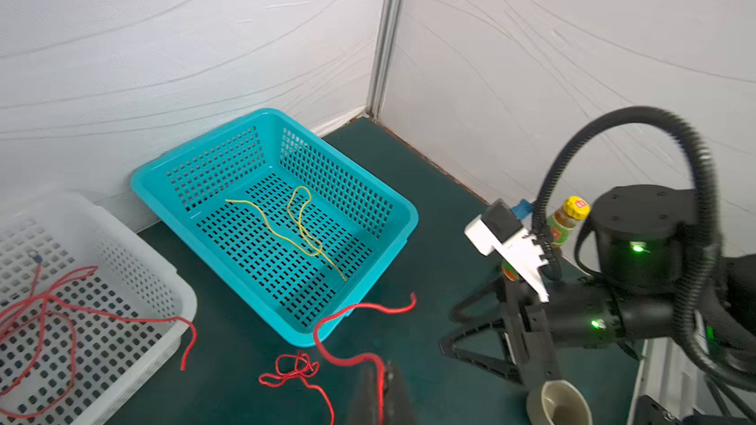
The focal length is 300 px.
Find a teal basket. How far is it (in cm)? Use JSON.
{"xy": [260, 156], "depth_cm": 57.9}
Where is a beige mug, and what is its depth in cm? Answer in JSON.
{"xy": [559, 413], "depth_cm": 42.0}
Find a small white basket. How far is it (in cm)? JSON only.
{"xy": [64, 229], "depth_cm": 39.7}
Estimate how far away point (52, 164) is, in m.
0.37
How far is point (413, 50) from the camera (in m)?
0.67
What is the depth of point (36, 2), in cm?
28.1
